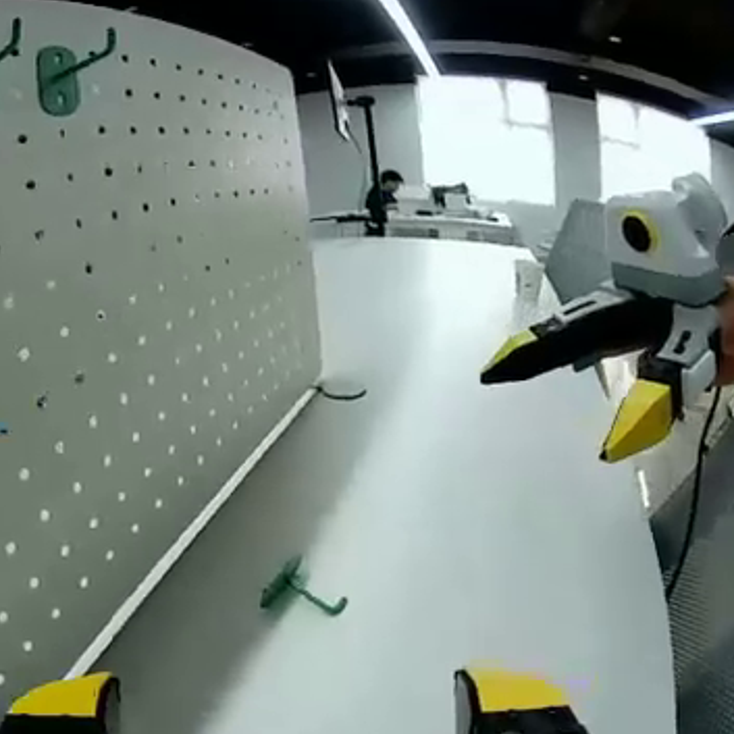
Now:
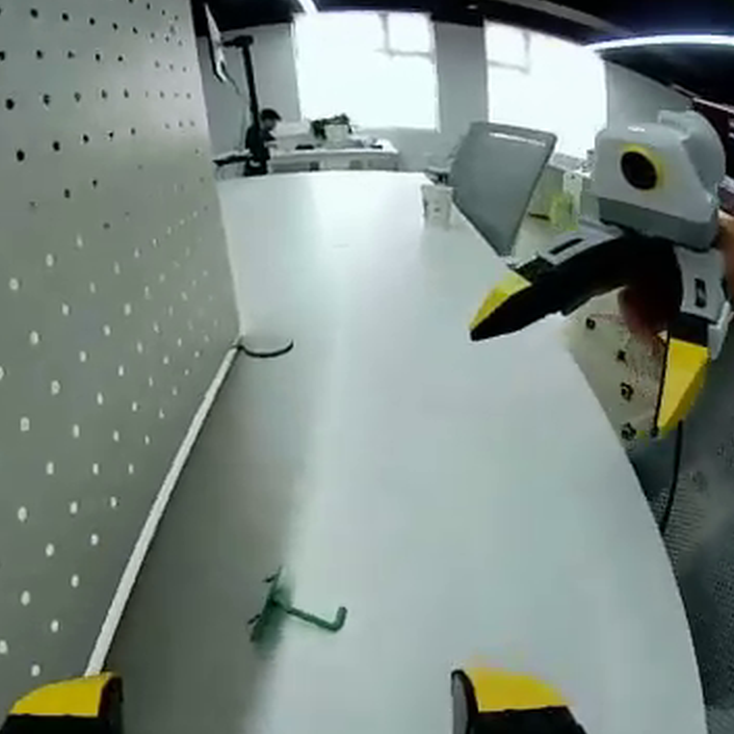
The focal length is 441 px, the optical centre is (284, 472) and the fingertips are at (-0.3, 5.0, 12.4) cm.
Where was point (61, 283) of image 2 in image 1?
[141, 319]
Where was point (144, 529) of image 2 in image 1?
[182, 535]
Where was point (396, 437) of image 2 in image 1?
[433, 473]
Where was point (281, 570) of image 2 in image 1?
[302, 559]
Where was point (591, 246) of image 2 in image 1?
[601, 307]
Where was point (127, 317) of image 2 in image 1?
[198, 353]
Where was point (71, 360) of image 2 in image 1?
[141, 382]
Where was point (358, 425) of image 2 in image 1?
[403, 461]
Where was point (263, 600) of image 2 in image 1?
[278, 576]
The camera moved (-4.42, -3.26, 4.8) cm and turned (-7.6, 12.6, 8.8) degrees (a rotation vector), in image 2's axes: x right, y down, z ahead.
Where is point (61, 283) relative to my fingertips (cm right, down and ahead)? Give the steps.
Same point in image 1: (141, 319)
Lens distortion: too large to triangulate
Estimated depth ≈ 16.7 cm
Right of the camera ≈ -10.0 cm
Down from the camera ≈ -8.5 cm
From the fingertips = (right, down, depth) − fingertips = (-10.0, -8.5, 16.7) − (-0.3, 5.0, 12.4) = (-9.7, -13.5, 4.3) cm
Would the fingertips close on that exact spot? no
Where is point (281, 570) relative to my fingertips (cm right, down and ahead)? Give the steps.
Same point in image 1: (302, 559)
Lens distortion: small
Corrected for the turn = (302, 559) rotated by (7.6, -12.6, -8.8) degrees = (214, 504)
Parallax in x = 214 − 281 = -67 px
Pixels from centre = 214 − 284 = -70 px
Depth = (focal length × move right − pixels from centre × move ahead) ÷ parallax = (441 × (-4.42) − (-70) × 4.8) ÷ (-67) = (-1949.22 − (-336)) ÷ (-67) = -1613.22 ÷ (-67) = 24.1 cm
Right of the camera ≈ -0.1 cm
Down from the camera ≈ 5.5 cm
From the fingertips = (right, down, depth) − fingertips = (-0.1, 5.5, 24.1) − (-0.3, 5.0, 12.4) = (0.2, 0.5, 11.7) cm
Would the fingertips close on that exact spot? no
